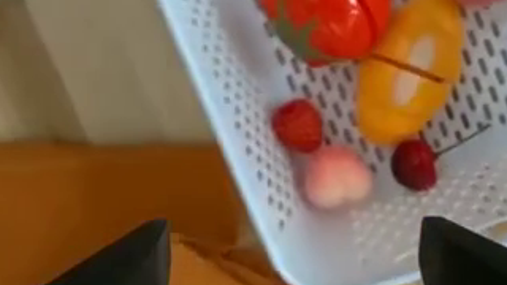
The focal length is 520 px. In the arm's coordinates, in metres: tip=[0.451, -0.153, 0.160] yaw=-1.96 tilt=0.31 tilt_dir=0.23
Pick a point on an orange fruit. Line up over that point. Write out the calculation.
Orange fruit: at (409, 65)
Where the gripper would land: (330, 160)
Gap right in the picture ≈ 0.032 m
Gap up in the picture ≈ 0.042 m
Picture right, in the arm's axes = (cos(yaw), sin(yaw)) = (cos(-1.96), sin(-1.96)) = (-0.379, -0.925)
Picture up, in the arm's axes = (-sin(yaw), cos(yaw)) = (0.925, -0.379)
Move = gap right × picture right + gap up × picture up = 0.032 × (-0.379, -0.925) + 0.042 × (0.925, -0.379) = (0.027, -0.046) m
Goal = tip + move = (0.451, -0.153) + (0.027, -0.046) = (0.478, -0.199) m
Length of the move = √(0.027² + (-0.046)²) = 0.053 m
Lined up already (within 0.02 m)? 0.053 ≥ 0.02, so no
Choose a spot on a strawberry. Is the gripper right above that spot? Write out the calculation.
Strawberry: at (297, 124)
Where the gripper would land: (330, 160)
Gap right in the picture ≈ -0.017 m
Gap up in the picture ≈ 0.017 m
Picture right, in the arm's axes = (cos(yaw), sin(yaw)) = (cos(-1.96), sin(-1.96)) = (-0.379, -0.925)
Picture up, in the arm's axes = (-sin(yaw), cos(yaw)) = (0.925, -0.379)
Move = gap right × picture right + gap up × picture up = -0.017 × (-0.379, -0.925) + 0.017 × (0.925, -0.379) = (0.022, 0.009) m
Goal = tip + move = (0.451, -0.153) + (0.022, 0.009) = (0.473, -0.144) m
Length of the move = √(0.022² + 0.009²) = 0.024 m
Lined up (within 0.02 m)? 0.024 ≥ 0.02, so no
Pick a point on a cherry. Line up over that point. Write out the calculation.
Cherry: at (414, 163)
Where the gripper would land: (330, 160)
Gap right in the picture ≈ 0.038 m
Gap up in the picture ≈ -0.002 m
Picture right, in the arm's axes = (cos(yaw), sin(yaw)) = (cos(-1.96), sin(-1.96)) = (-0.379, -0.925)
Picture up, in the arm's axes = (-sin(yaw), cos(yaw)) = (0.925, -0.379)
Move = gap right × picture right + gap up × picture up = 0.038 × (-0.379, -0.925) + (-0.002) × (0.925, -0.379) = (-0.016, -0.034) m
Goal = tip + move = (0.451, -0.153) + (-0.016, -0.034) = (0.435, -0.187) m
Length of the move = √((-0.016)² + (-0.034)²) = 0.038 m
Lined up already (within 0.02 m)? 0.038 ≥ 0.02, so no
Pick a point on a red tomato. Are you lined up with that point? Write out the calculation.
Red tomato: at (325, 0)
Where the gripper would land: (330, 160)
Gap right in the picture ≈ -0.002 m
Gap up in the picture ≈ 0.068 m
Picture right, in the arm's axes = (cos(yaw), sin(yaw)) = (cos(-1.96), sin(-1.96)) = (-0.379, -0.925)
Picture up, in the arm's axes = (-sin(yaw), cos(yaw)) = (0.925, -0.379)
Move = gap right × picture right + gap up × picture up = -0.002 × (-0.379, -0.925) + 0.068 × (0.925, -0.379) = (0.064, -0.024) m
Goal = tip + move = (0.451, -0.153) + (0.064, -0.024) = (0.515, -0.177) m
Length of the move = √(0.064² + (-0.024)²) = 0.068 m
Lined up (within 0.02 m)? 0.068 ≥ 0.02, so no
